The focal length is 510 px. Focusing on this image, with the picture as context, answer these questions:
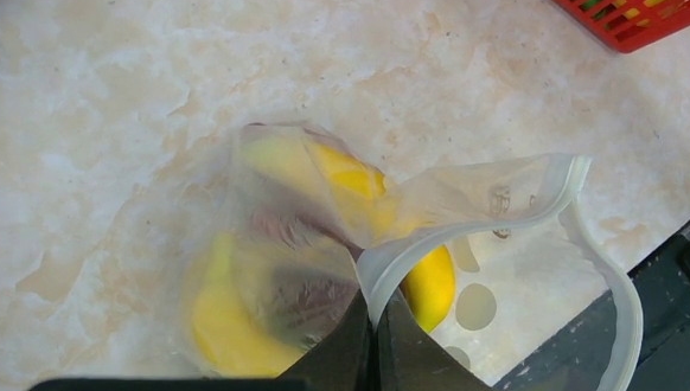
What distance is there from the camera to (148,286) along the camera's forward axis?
13.99 inches

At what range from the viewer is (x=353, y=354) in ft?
0.300

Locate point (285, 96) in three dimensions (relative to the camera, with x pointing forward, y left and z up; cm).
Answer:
(40.4, 4.5, 7.5)

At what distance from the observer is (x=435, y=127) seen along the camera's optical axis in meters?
0.425

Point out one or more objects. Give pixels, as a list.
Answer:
- zip-top bag (485, 194)

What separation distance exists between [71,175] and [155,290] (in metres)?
0.097

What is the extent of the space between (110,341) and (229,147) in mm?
156

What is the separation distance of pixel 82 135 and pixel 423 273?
0.833ft

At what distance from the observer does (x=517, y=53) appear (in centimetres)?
45.7

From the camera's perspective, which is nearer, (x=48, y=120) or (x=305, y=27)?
(x=48, y=120)

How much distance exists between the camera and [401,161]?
0.412 m

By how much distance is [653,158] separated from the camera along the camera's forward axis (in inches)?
18.32

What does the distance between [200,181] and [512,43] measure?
0.967 ft

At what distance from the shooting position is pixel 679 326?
426 millimetres

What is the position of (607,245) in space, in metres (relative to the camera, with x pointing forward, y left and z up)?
(0.435, -0.233, -0.044)

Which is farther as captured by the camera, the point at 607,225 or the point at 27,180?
the point at 607,225

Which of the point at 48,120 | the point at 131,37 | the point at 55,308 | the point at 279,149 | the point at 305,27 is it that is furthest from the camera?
the point at 305,27

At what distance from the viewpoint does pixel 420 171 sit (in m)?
0.412
